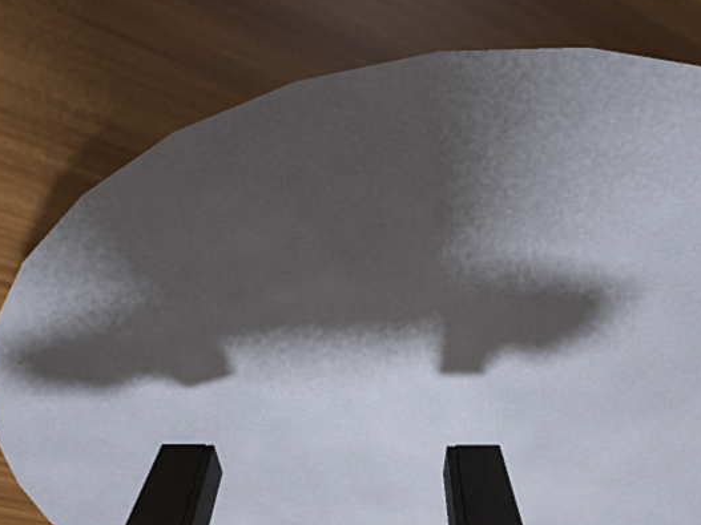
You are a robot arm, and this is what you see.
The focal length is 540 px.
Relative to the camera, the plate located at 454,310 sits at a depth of 4.8 inches.
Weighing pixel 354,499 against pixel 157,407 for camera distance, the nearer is pixel 157,407.
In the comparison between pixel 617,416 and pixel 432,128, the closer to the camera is pixel 432,128.
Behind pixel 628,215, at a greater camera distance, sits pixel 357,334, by 1.2 inches.
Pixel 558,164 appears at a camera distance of 3.5 inches.
